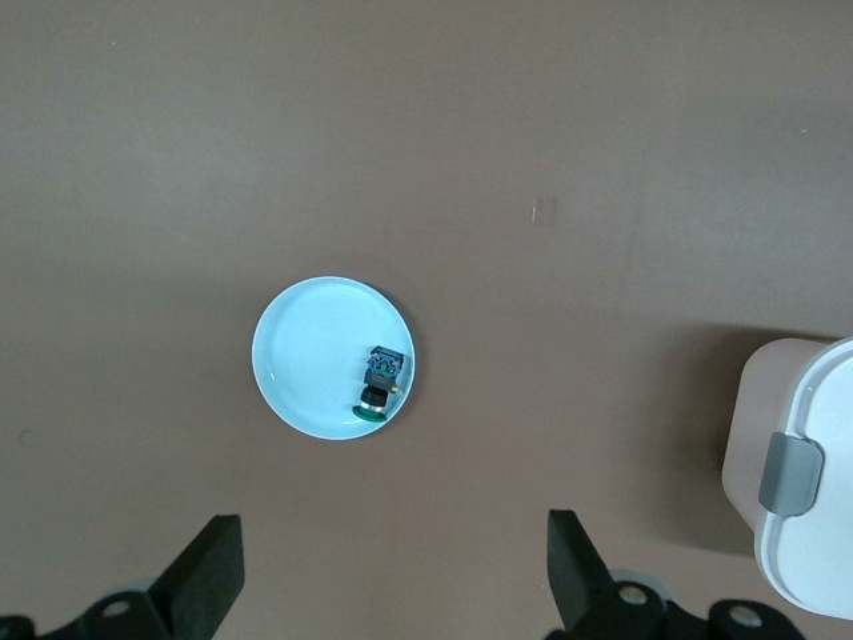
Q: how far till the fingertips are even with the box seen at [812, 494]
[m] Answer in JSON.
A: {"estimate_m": 0.247}
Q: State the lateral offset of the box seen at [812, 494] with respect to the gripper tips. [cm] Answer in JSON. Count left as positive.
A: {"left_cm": -32.2}
